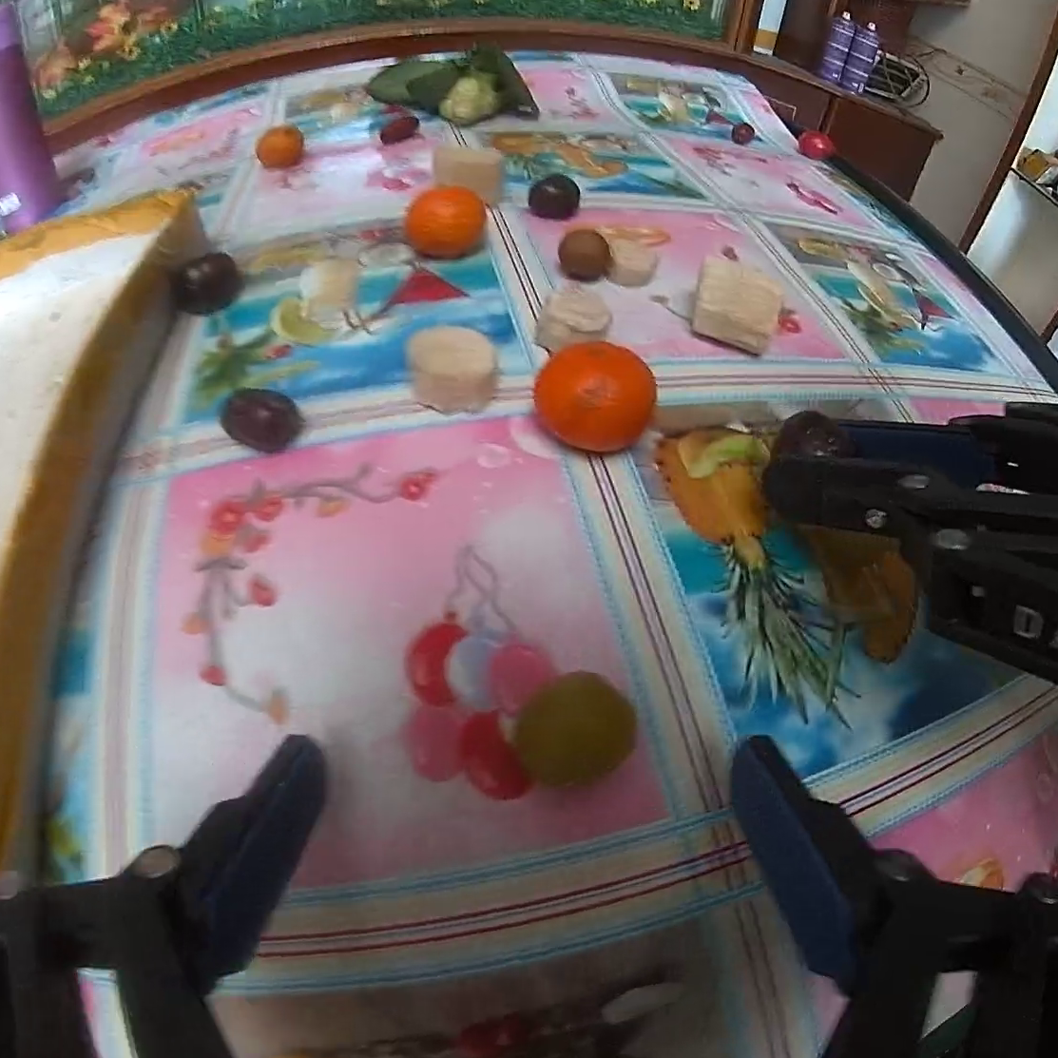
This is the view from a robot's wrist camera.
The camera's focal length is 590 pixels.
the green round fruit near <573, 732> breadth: 2.5 centimetres
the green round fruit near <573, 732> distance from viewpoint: 11.4 centimetres
